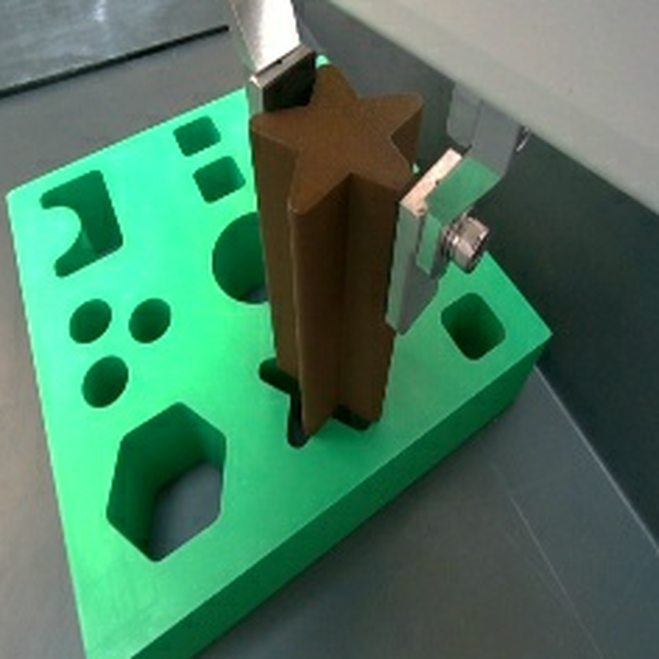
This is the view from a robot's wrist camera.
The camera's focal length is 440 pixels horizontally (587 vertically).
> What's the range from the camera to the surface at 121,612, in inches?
6 in
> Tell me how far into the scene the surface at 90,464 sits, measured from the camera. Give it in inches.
7 in
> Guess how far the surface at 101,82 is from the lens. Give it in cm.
40 cm
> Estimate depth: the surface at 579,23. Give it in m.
0.06 m
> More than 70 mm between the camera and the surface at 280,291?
yes
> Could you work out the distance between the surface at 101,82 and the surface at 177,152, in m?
0.19 m
